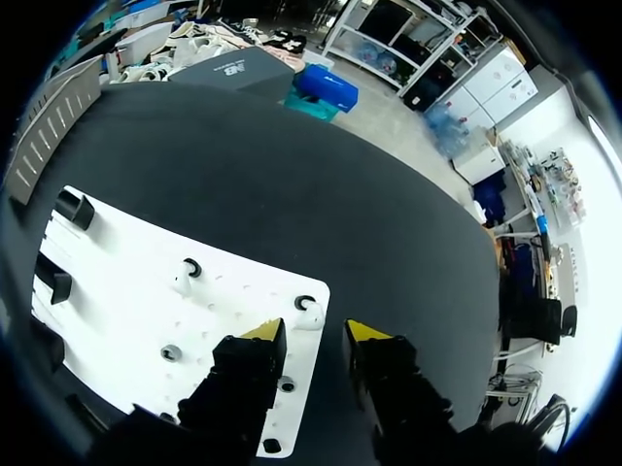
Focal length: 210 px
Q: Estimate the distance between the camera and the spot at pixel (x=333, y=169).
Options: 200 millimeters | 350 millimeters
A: 200 millimeters
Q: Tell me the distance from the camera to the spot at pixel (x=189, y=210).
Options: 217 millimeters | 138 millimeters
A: 138 millimeters
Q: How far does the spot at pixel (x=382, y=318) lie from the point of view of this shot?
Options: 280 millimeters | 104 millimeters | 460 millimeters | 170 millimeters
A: 170 millimeters
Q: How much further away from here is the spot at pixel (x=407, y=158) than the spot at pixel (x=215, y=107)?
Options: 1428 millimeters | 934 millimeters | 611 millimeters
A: 1428 millimeters
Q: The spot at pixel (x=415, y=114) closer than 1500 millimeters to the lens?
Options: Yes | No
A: No
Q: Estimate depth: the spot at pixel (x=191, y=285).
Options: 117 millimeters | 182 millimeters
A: 117 millimeters
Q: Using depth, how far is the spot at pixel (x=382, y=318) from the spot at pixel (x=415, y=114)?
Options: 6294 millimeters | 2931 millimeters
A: 2931 millimeters
